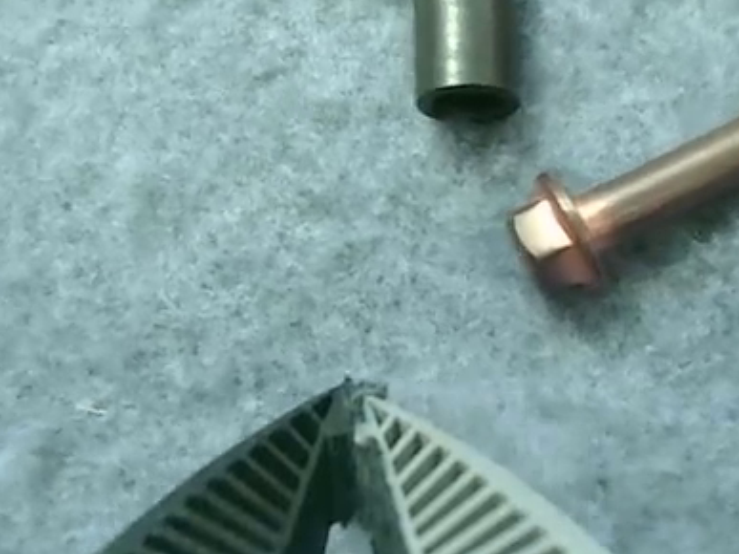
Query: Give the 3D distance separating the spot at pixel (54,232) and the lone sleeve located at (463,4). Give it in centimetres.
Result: Approximately 9 cm.
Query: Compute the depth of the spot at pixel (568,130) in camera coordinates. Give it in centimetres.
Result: Approximately 15 cm.
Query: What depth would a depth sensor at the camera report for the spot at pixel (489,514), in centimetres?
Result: Approximately 10 cm.
